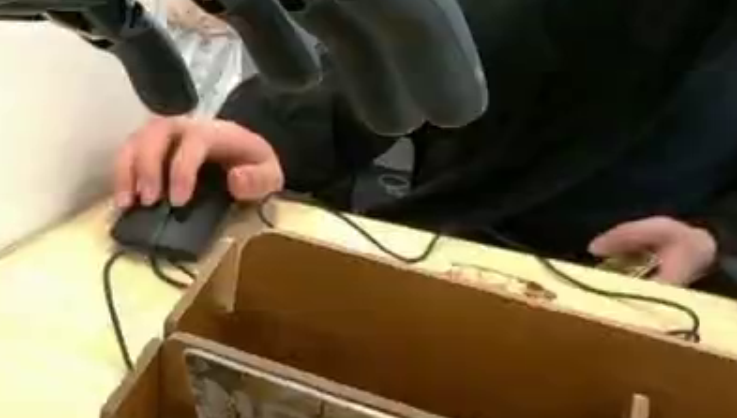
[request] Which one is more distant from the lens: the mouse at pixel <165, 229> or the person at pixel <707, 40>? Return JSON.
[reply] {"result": "person"}
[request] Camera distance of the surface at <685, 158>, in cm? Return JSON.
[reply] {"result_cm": 70.5}
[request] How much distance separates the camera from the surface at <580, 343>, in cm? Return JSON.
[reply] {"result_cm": 17.8}
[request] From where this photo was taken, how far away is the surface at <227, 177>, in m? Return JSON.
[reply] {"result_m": 0.532}
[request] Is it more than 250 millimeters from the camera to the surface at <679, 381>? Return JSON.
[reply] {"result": false}
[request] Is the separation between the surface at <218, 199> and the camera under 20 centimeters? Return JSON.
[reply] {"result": false}
